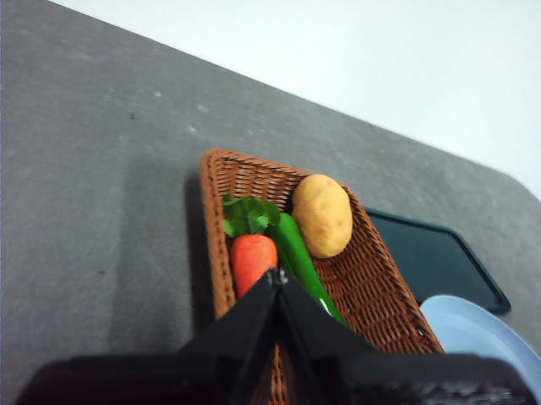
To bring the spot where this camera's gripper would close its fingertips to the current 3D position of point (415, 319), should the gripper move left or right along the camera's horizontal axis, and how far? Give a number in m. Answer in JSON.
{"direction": "right", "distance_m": 0.121}

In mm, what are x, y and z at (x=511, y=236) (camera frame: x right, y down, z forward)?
(468, 67, 768)

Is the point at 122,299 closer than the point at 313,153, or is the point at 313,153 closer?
the point at 122,299

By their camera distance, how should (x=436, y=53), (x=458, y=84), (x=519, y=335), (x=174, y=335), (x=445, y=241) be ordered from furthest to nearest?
(x=458, y=84) > (x=436, y=53) > (x=445, y=241) > (x=519, y=335) > (x=174, y=335)

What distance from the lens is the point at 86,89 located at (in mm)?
484

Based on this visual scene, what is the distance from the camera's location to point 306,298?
0.106m

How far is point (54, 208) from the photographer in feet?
1.080

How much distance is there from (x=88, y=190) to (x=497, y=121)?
98.2 cm

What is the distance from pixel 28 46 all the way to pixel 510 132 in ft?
3.506

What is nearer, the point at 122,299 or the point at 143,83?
the point at 122,299

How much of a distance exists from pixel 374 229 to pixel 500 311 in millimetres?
261

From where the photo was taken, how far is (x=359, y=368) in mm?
54

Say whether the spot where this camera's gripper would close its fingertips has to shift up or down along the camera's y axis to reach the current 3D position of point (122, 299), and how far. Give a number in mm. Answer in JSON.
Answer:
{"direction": "down", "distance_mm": 44}

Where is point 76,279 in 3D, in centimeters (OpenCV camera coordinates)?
(-15.1, 5.8, 29.0)

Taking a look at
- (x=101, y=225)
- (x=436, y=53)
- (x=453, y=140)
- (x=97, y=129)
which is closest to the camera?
(x=101, y=225)

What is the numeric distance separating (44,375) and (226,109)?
600 millimetres

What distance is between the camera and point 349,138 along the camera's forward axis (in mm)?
777

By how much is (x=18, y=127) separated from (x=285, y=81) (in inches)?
21.09

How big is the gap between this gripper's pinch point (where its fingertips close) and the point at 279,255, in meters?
0.252

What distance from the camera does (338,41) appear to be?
2.524 feet

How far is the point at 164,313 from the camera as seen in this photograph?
0.302m

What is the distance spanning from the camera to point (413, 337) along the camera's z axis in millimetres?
333

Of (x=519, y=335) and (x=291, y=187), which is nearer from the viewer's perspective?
(x=291, y=187)

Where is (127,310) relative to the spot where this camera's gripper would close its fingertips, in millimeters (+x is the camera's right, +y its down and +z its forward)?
(-113, 51, 167)

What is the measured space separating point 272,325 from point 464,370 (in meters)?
0.065

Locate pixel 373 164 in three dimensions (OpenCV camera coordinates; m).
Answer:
(0.183, -0.074, 0.730)

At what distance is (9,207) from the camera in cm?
31.0
